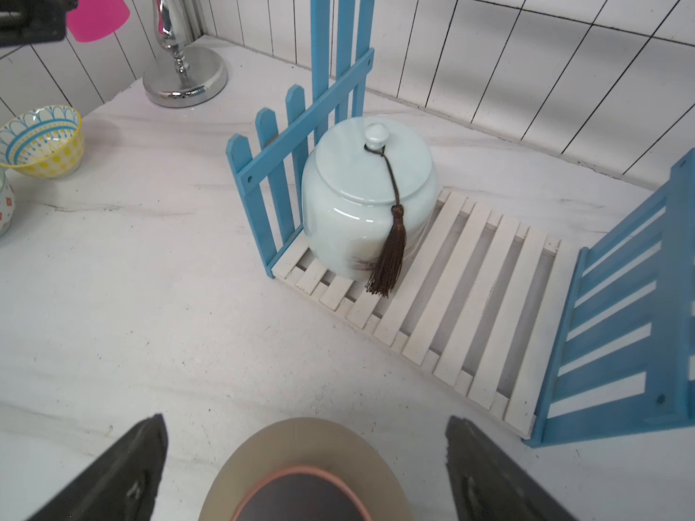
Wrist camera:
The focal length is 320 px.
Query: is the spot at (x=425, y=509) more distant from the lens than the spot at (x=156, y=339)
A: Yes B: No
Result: B: No
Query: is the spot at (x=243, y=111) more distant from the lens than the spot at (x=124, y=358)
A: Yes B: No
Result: A: Yes
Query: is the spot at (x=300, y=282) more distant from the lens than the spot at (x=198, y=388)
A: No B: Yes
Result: B: Yes
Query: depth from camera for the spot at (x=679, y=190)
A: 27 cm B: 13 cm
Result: A: 27 cm
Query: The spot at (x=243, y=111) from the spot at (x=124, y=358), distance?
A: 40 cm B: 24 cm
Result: A: 40 cm
